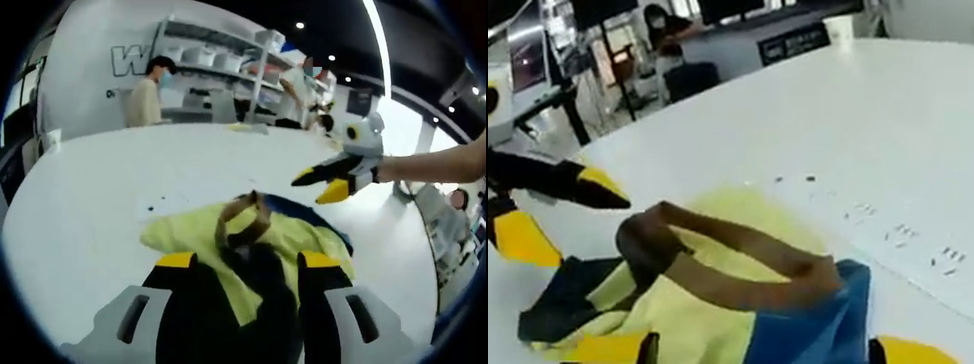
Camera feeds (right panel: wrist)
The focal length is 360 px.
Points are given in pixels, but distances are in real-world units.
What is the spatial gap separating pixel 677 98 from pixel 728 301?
281.3cm

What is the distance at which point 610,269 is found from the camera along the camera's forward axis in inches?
11.73

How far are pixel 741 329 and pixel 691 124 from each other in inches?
18.97

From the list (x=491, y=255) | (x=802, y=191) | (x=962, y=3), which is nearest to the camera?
(x=802, y=191)

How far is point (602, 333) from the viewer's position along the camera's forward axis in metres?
0.200

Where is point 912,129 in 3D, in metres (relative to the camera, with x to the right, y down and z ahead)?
(0.207, -0.061, 0.370)

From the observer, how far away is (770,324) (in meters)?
0.168

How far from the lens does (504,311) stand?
0.290 meters

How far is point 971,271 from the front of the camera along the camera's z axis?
0.185 meters

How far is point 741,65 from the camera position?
230.8cm

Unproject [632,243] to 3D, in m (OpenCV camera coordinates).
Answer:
(-0.066, 0.041, 0.230)

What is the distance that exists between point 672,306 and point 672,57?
3.181 metres

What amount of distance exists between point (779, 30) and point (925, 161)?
2.041m

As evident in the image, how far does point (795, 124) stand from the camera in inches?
18.80

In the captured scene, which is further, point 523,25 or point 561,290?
point 523,25

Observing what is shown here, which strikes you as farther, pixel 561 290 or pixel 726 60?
pixel 726 60

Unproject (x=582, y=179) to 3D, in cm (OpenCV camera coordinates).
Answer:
(-11.4, -0.2, 26.0)

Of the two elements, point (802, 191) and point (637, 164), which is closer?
point (802, 191)

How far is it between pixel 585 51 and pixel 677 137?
413.0cm

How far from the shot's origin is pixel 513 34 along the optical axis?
80.7 centimetres

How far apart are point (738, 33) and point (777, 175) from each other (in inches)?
81.11

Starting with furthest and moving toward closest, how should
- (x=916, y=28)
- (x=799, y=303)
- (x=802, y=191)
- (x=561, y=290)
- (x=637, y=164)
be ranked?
(x=916, y=28) > (x=637, y=164) > (x=802, y=191) > (x=561, y=290) > (x=799, y=303)

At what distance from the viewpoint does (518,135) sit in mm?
281
